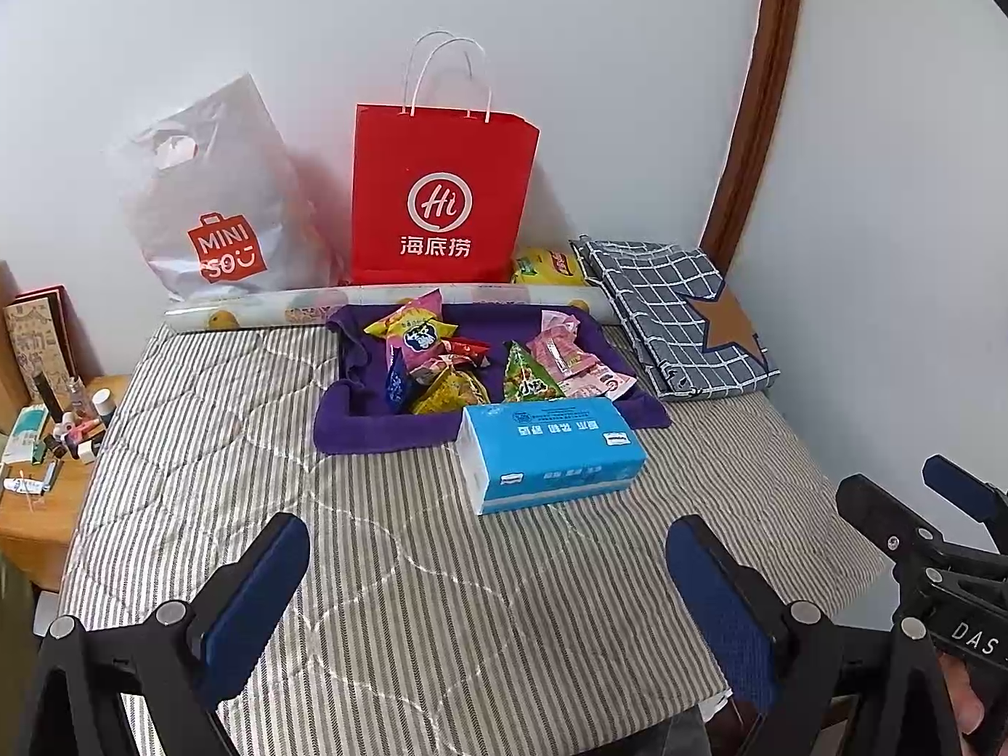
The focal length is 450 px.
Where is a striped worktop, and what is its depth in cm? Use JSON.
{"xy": [422, 614], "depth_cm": 30.4}
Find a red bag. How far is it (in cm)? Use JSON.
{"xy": [440, 194], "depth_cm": 53.6}
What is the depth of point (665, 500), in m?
0.425
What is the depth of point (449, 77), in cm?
52.7
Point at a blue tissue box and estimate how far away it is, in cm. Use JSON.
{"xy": [550, 451], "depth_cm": 37.5}
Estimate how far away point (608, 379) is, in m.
0.491
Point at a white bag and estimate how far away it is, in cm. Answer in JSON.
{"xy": [219, 208], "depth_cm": 42.6}
